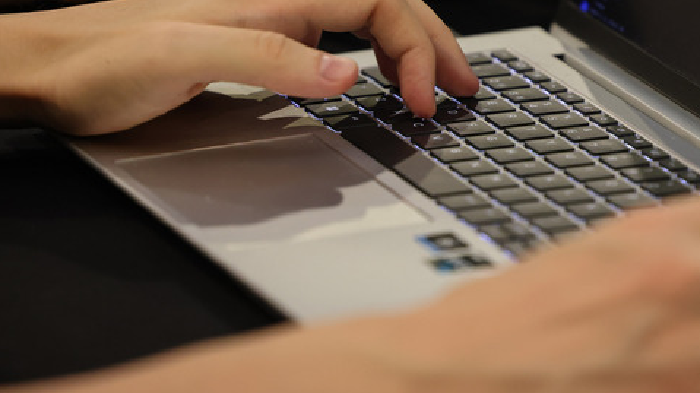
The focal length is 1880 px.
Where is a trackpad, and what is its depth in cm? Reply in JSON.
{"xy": [271, 190], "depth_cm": 74.8}
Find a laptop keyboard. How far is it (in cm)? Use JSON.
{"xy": [510, 154], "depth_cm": 78.9}
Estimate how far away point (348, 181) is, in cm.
76.2
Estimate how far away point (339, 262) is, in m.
0.69
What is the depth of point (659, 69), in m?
0.85
